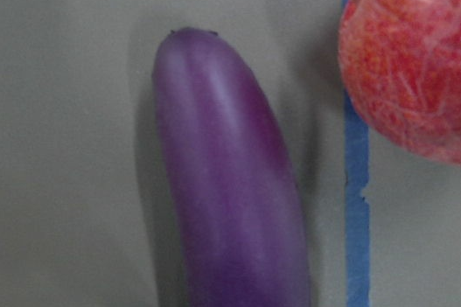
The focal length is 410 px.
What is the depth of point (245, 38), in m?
0.15
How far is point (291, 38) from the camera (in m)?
0.15
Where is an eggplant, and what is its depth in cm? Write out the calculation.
Position in the image: (228, 168)
Edges: (173, 197), (294, 178)
Size in pixels = sqrt((294 - 173)^2 + (197 - 178)^2) = 122 px
Physical size ≈ 3.9 cm
Distance from the camera = focal length * physical size / size in pixels = 410 * 3.9 / 122 = 13.1 cm
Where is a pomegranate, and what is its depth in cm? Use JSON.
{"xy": [421, 28], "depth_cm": 9.9}
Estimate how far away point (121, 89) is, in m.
0.15
